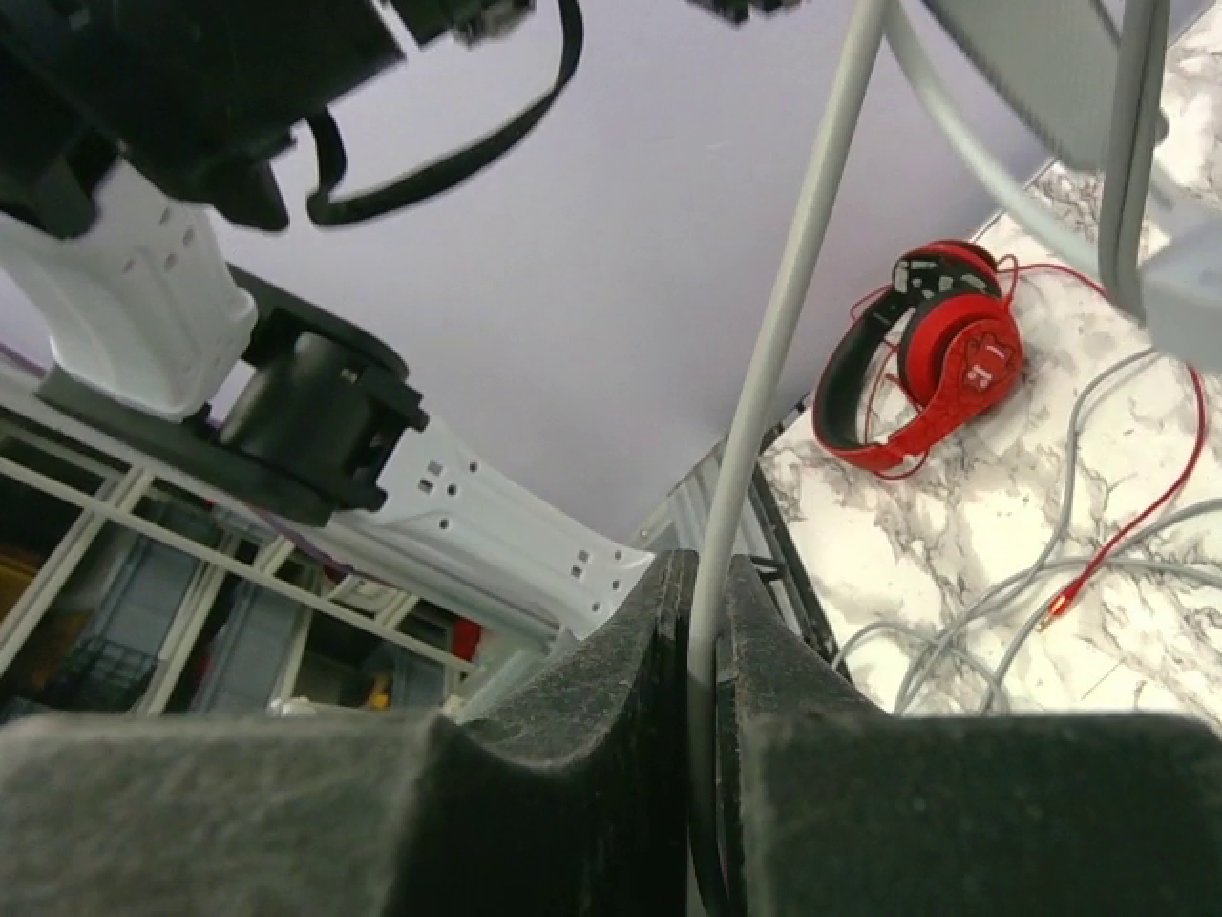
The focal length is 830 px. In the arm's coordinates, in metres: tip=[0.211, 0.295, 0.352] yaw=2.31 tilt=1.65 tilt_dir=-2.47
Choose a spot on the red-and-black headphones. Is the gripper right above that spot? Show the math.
Red-and-black headphones: pixel (961, 354)
Where the gripper would land: right of the picture
Error right in the picture ≈ -0.035 m
Error up in the picture ≈ 0.359 m
Picture right, in the arm's axes = (cos(yaw), sin(yaw)) = (cos(2.31), sin(2.31)) = (-0.674, 0.739)
Picture up, in the arm's axes = (-sin(yaw), cos(yaw)) = (-0.739, -0.674)
Move = error right × picture right + error up × picture up = -0.035 × (-0.674, 0.739) + 0.359 × (-0.739, -0.674) = (-0.242, -0.268) m
New position = tip + move = (0.211, 0.295) + (-0.242, -0.268) = (-0.031, 0.027) m
Distance to move = √((-0.242)² + (-0.268)²) = 0.361 m
Lined up (within 0.02 m)? 0.361 ≥ 0.02, so no
